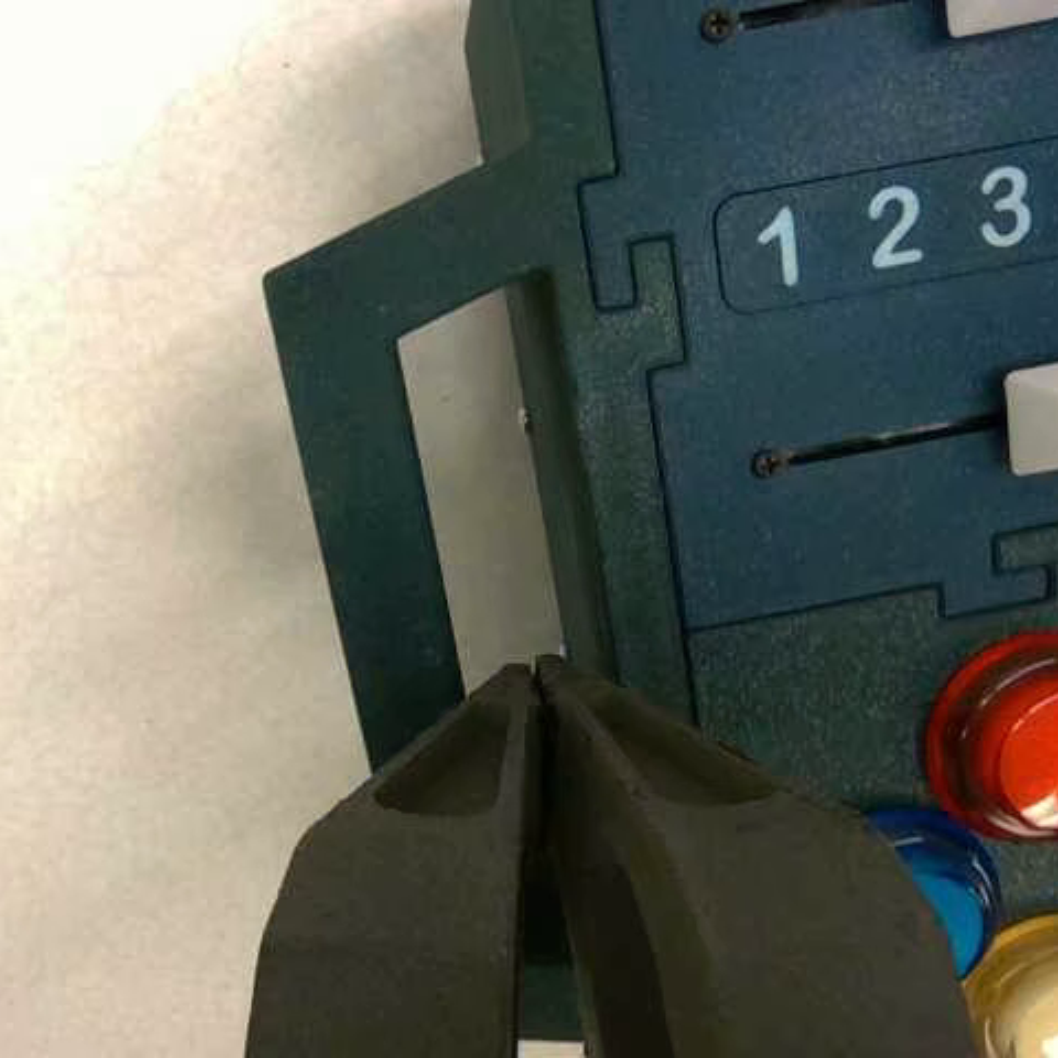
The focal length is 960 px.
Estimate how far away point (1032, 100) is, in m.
0.125
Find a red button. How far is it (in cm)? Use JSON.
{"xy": [1039, 726], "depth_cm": 13.4}
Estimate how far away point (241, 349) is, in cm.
21.4
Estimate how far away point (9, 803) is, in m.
0.234
